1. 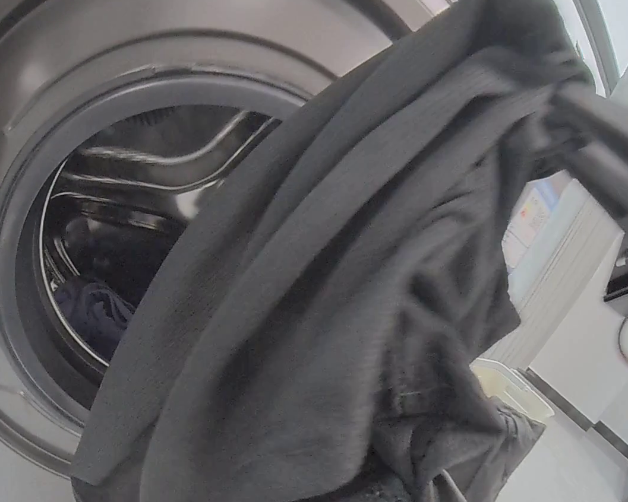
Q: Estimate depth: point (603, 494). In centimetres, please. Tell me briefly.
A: In camera coordinates, point (603, 494) has a depth of 72.2 centimeters.
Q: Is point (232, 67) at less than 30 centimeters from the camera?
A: Yes
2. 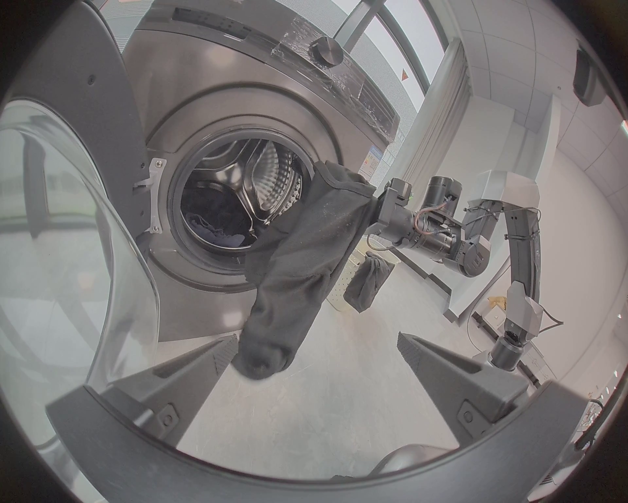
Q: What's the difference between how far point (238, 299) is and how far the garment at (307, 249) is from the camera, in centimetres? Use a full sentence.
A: The front-to-back separation from the garment at (307, 249) back to point (238, 299) is 24.9 centimeters.
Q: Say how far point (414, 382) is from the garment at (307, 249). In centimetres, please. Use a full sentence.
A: Going straight from point (414, 382) to the garment at (307, 249) covers 93.1 centimeters.
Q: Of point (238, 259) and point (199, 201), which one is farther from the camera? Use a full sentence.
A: Between point (199, 201) and point (238, 259), the more distant from the lens is point (199, 201).
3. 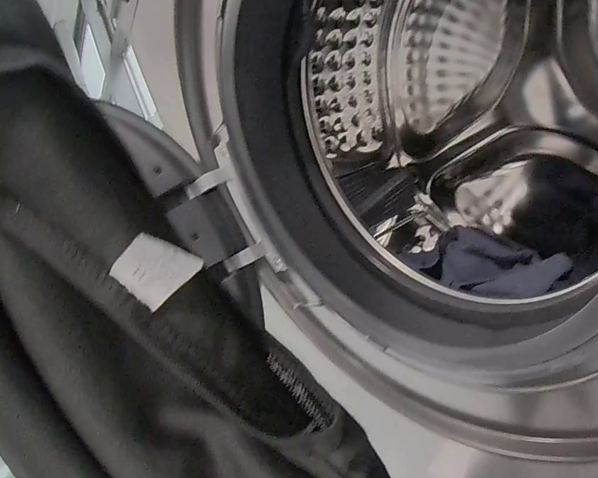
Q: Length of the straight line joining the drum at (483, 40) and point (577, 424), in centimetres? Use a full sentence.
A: Taking depth into account, the drum at (483, 40) and point (577, 424) are 42.2 centimeters apart.
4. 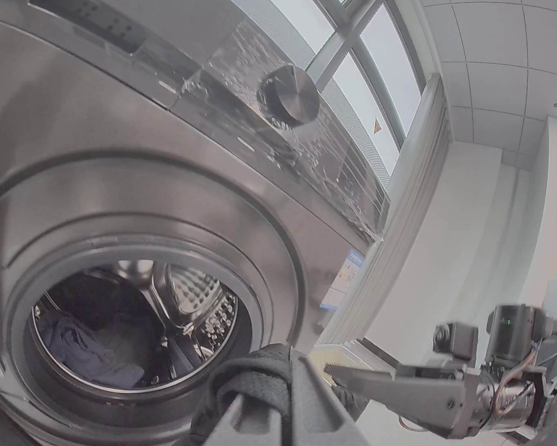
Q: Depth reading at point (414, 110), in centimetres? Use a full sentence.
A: Seen from the camera, point (414, 110) lies at a depth of 176.1 centimeters.
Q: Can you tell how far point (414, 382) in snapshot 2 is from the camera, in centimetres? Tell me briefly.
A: Point (414, 382) in snapshot 2 is at a depth of 62.5 centimeters.
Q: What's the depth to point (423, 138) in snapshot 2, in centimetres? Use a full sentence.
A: The camera sees point (423, 138) in snapshot 2 at a depth of 126.9 centimeters.
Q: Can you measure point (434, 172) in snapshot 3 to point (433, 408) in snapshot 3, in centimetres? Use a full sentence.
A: The direct distance between point (434, 172) in snapshot 3 and point (433, 408) in snapshot 3 works out to 37.5 centimeters.
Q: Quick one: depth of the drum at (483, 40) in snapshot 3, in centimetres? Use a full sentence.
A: The camera's distance to the drum at (483, 40) in snapshot 3 comes out to 38.3 centimeters.
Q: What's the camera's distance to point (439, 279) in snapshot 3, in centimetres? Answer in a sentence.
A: The camera's distance to point (439, 279) in snapshot 3 comes out to 34.5 centimeters.
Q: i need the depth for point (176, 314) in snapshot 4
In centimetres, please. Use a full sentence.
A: Point (176, 314) in snapshot 4 appears at a camera distance of 49.9 centimeters.
